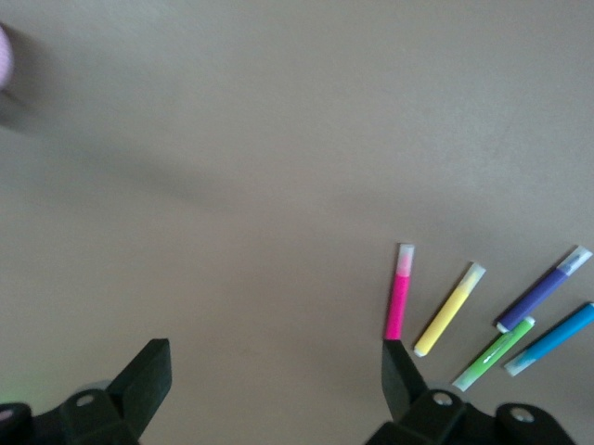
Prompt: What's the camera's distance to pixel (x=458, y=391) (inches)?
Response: 18.7 inches.

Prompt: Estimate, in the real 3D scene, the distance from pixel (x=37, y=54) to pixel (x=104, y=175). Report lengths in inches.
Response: 4.9 inches.

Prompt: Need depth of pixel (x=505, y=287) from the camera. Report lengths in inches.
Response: 16.8 inches.

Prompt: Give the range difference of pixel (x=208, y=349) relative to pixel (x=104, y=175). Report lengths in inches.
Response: 2.8 inches.

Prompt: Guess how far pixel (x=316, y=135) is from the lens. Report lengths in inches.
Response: 14.4 inches.

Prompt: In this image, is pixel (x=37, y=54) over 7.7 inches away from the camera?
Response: Yep.

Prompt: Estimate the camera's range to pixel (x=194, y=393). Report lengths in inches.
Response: 18.3 inches.

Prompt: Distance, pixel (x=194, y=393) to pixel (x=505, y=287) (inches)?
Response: 16.2 inches.

